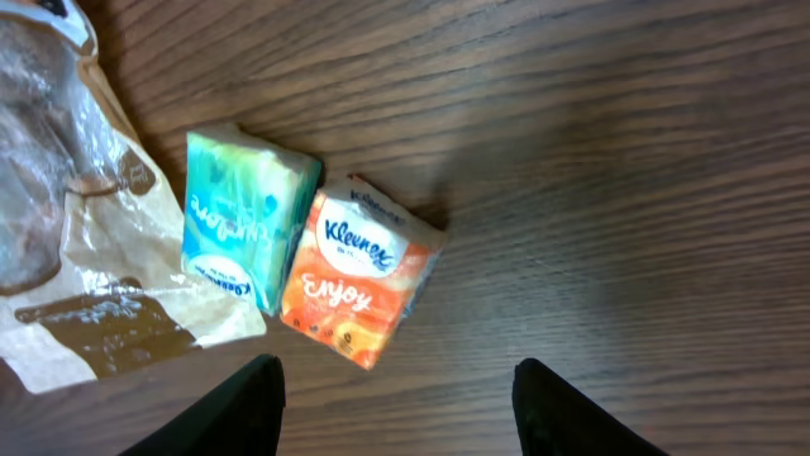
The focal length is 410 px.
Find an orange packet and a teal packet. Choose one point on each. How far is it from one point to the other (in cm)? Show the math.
Orange packet: at (370, 248), depth ≈ 15.9 cm
Teal packet: at (251, 183), depth ≈ 16.6 cm
Gap in the image plane ≈ 5.5 cm
Depth gap = 16.6 - 15.9 = 0.7 cm
Distance = √(gap in the image plane² + depth gap²) = √(5.5² + 0.7²) = 5.5 cm
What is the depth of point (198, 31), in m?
0.179
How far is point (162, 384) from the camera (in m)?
0.287
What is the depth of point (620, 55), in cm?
13.7
